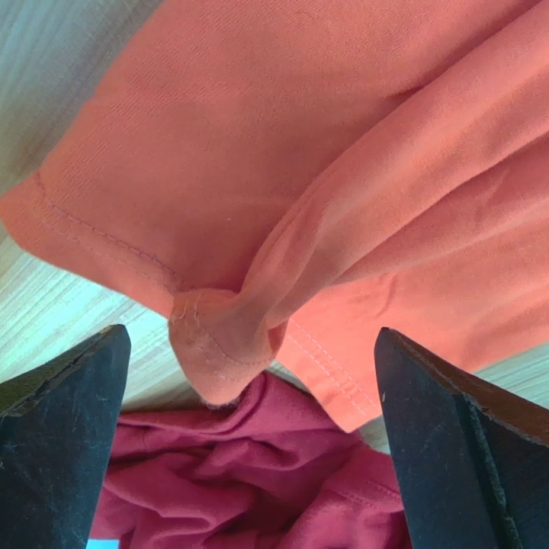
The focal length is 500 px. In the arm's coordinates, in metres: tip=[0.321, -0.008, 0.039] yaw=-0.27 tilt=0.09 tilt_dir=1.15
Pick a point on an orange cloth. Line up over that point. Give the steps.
Orange cloth: at (435, 168)
Where the gripper would land: (252, 342)
Gap right in the image ~ 0.049 m
Gap up in the image ~ 0.048 m
Image right, in the arm's axes = (cos(yaw), sin(yaw)) = (cos(-0.27), sin(-0.27)) = (0.964, -0.267)
Image up, in the arm's axes = (-sin(yaw), cos(yaw)) = (0.267, 0.964)
Move = gap right * image right + gap up * image up = 0.049 * (0.964, -0.267) + 0.048 * (0.267, 0.964) = (0.060, 0.033) m
Target = tip + move = (0.321, -0.008) + (0.060, 0.033) = (0.381, 0.025) m
Distance to move = sqrt(0.060**2 + 0.033**2) = 0.068 m
Lined up to begin with (within 0.02 m)? 0.068 >= 0.02, so no
